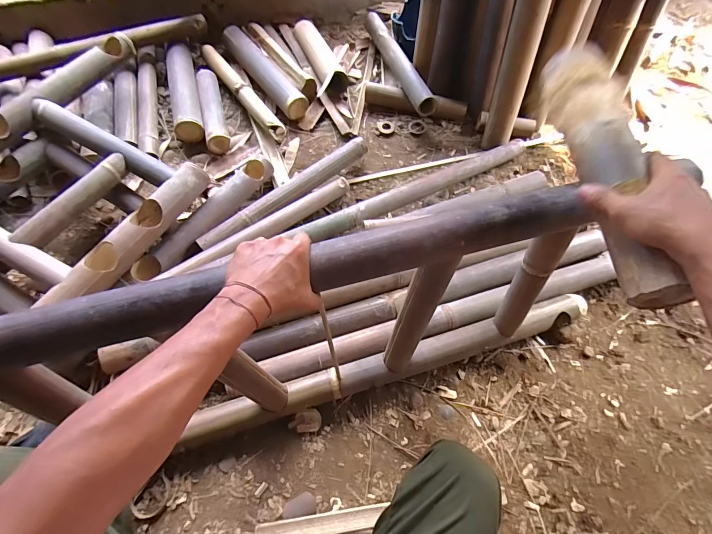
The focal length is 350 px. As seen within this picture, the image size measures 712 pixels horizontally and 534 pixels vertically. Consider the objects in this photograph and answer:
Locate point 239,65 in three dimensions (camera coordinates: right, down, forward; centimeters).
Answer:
(-42.3, -72.9, 127.7)

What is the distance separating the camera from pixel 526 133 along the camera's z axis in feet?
3.643

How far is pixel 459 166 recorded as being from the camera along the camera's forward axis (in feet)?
3.241

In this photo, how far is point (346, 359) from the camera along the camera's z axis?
727mm

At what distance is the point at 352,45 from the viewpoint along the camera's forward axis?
4.360 ft

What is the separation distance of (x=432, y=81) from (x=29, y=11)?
4.419ft

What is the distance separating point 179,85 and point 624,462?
1517mm

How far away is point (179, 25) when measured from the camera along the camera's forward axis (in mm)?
1163

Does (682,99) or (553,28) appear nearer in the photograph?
(553,28)

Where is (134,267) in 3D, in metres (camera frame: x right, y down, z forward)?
(-0.512, 0.002, 0.813)

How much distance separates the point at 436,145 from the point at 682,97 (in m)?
0.928

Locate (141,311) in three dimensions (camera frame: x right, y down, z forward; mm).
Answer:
(-241, 50, 394)

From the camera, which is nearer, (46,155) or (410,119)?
(46,155)

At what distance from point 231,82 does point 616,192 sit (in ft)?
3.780

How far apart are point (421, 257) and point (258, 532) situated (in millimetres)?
560

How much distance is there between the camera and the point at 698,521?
0.670 m

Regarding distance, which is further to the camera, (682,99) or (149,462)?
(682,99)

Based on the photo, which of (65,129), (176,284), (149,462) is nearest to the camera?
(149,462)

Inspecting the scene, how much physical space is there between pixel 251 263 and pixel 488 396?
0.633m

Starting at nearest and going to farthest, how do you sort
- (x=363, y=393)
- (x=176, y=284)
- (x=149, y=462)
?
(x=149, y=462) < (x=176, y=284) < (x=363, y=393)

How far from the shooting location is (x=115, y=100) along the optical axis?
1101 millimetres

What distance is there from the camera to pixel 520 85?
3.198 feet

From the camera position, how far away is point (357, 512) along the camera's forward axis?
64.7cm
